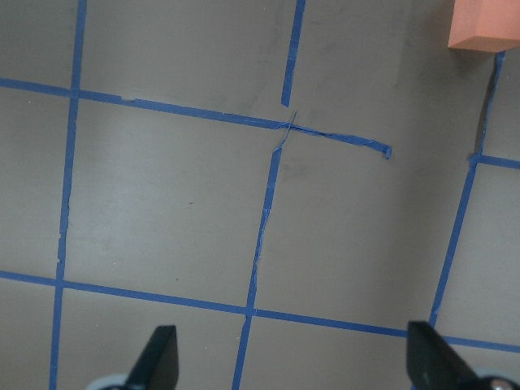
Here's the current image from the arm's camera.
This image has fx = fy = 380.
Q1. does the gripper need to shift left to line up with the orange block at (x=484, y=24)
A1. nope

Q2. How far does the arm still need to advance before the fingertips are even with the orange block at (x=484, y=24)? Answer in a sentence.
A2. Looking down the gripper's axis, the fingertips are behind the orange block at (x=484, y=24) by 9.3 in.

